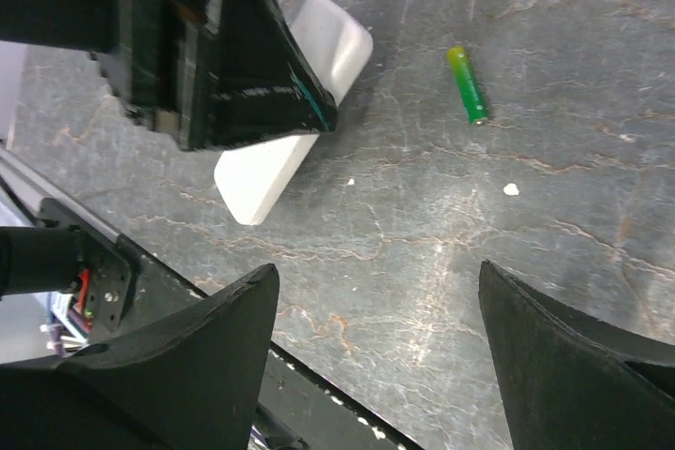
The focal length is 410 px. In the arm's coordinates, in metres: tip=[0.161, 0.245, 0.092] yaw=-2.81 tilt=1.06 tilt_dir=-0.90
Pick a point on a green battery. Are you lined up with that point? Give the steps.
Green battery: pixel (457, 55)
Going straight down, the gripper lands at: (455, 267)
Error right in the image ≈ 0.008 m
Error up in the image ≈ 0.113 m
Image right, in the arm's axes = (cos(yaw), sin(yaw)) = (cos(-2.81), sin(-2.81)) = (-0.946, -0.326)
Image up, in the arm's axes = (-sin(yaw), cos(yaw)) = (0.326, -0.946)
Move = error right · image right + error up · image up = 0.008 · (-0.946, -0.326) + 0.113 · (0.326, -0.946) = (0.029, -0.110) m
New position = tip + move = (0.161, 0.245) + (0.029, -0.110) = (0.190, 0.135) m
Distance to move = √(0.029² + (-0.110)²) = 0.114 m
Lined up (within 0.02 m)? 0.114 ≥ 0.02, so no
